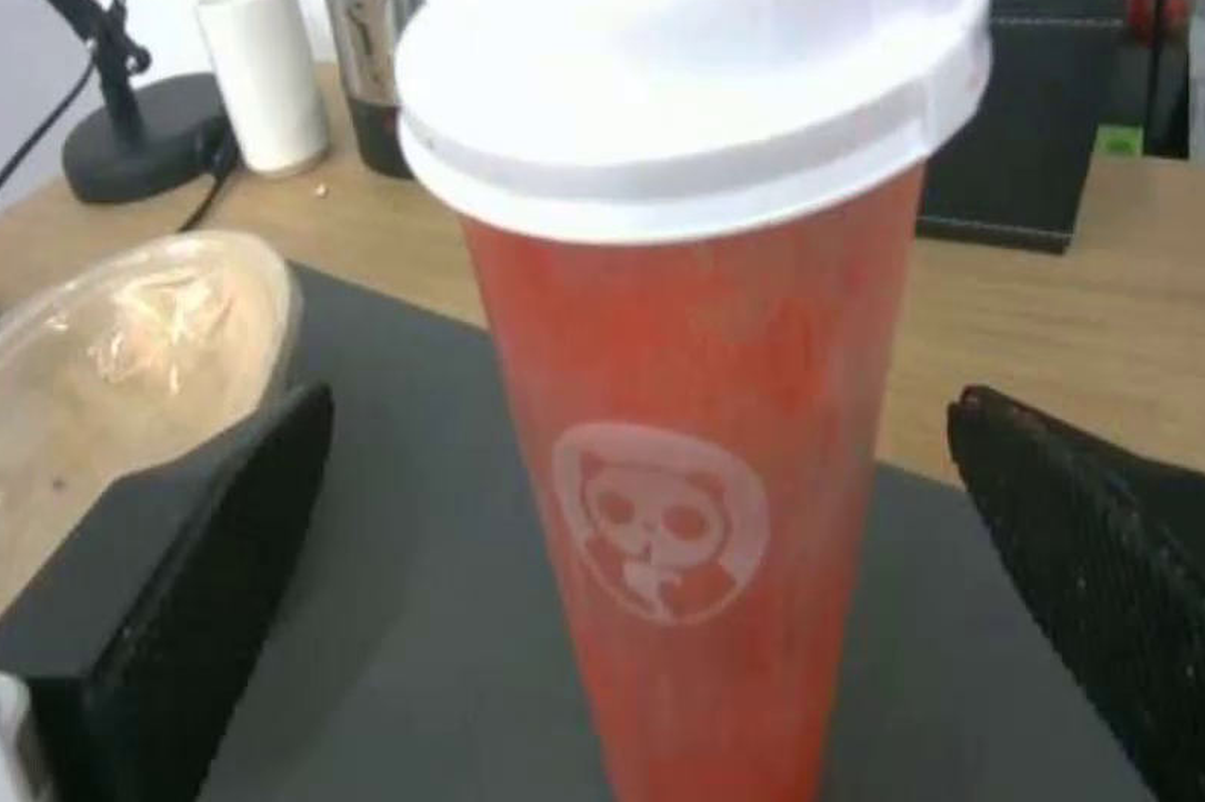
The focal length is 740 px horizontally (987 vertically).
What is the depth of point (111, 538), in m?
0.08
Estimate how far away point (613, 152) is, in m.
0.08
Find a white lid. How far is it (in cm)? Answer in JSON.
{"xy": [714, 47], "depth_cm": 8.1}
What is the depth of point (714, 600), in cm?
12.8
